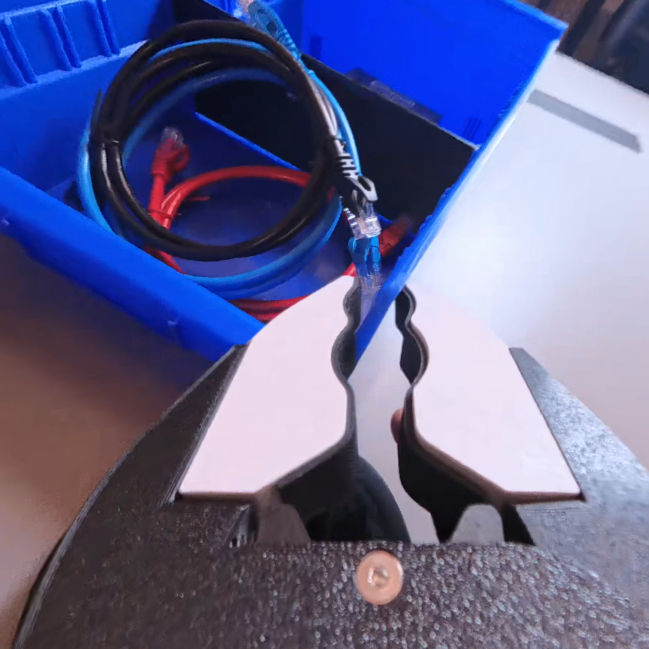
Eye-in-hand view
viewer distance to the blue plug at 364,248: 6 inches
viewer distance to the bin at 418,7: 11 inches
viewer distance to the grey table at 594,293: 11 inches
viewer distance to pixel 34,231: 6 inches
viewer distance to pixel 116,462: 7 inches
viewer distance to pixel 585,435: 3 inches
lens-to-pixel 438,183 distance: 8 inches
